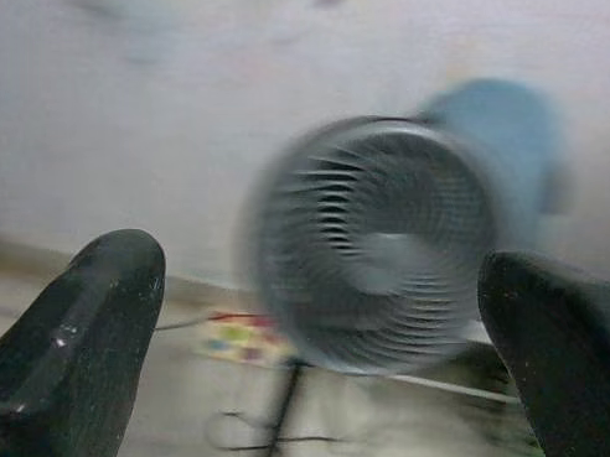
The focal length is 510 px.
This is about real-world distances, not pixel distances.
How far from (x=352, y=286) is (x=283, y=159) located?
0.141 metres

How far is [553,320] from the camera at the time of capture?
0.078 metres

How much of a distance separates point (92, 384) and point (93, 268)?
0.061 feet

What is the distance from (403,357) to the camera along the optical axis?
1.692ft

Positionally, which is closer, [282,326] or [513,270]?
[513,270]

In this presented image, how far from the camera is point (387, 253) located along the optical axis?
1.561ft

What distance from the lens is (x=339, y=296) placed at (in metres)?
0.495

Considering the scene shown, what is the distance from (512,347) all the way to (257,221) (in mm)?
372

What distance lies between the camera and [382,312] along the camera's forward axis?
0.502m

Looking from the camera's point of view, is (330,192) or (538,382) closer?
(538,382)

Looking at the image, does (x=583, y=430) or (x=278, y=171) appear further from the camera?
(x=278, y=171)

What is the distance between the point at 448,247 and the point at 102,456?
0.450 metres

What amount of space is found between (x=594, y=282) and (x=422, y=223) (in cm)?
40.8

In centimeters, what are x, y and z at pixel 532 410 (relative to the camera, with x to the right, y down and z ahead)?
(3.8, 3.0, 8.5)

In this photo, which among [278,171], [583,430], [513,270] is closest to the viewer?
[583,430]

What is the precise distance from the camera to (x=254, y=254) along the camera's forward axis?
46.6 cm

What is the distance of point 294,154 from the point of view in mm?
441

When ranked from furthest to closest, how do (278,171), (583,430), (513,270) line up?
(278,171)
(513,270)
(583,430)

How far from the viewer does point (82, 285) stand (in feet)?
0.234

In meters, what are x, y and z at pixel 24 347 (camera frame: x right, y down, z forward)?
(-0.034, 0.014, 0.060)

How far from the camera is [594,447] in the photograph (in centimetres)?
6.9

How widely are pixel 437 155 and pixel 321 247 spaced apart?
13.5 centimetres

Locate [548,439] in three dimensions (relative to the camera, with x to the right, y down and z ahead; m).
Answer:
(0.038, 0.033, 0.080)
